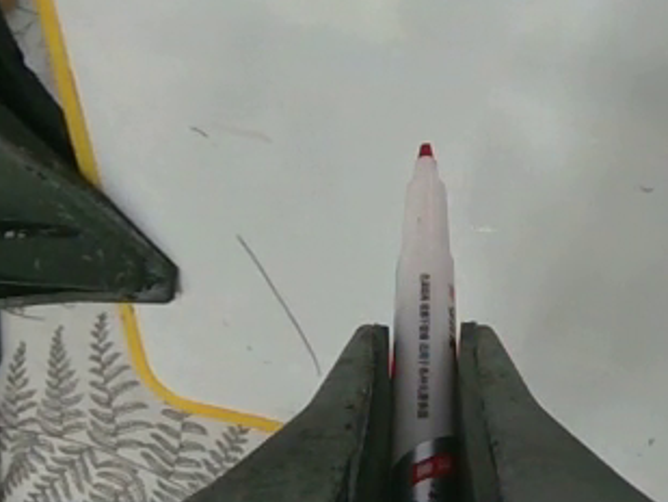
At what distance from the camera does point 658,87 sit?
20.6cm

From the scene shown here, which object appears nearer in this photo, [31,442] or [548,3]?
[548,3]

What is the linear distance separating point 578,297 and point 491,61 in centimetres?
6.7

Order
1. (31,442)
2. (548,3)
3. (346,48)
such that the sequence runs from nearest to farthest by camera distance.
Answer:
(548,3)
(346,48)
(31,442)

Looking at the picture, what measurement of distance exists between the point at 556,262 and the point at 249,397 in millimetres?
131

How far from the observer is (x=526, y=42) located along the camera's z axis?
214mm

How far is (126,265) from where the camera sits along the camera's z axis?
0.295 meters

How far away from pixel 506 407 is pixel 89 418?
30.2 cm

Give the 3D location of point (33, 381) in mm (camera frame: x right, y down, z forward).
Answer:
(-120, 53, 392)

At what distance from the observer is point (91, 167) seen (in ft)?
0.968

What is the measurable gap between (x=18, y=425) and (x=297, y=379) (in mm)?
142

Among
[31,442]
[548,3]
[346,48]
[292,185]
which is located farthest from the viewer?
[31,442]

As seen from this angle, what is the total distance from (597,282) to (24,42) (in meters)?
0.304

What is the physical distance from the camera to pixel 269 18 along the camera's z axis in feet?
0.789

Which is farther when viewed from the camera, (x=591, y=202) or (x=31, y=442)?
(x=31, y=442)

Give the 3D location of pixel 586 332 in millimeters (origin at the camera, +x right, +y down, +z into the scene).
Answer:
(68, 22, 246)

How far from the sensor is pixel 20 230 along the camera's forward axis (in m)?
0.287

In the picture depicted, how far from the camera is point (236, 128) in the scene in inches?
10.36

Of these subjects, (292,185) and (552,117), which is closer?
(552,117)

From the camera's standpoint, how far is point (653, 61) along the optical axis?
0.204 metres

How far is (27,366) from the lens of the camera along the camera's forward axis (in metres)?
0.395

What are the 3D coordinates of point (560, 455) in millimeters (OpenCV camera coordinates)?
(23, 20, 91)

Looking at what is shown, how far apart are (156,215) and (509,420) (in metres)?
0.208
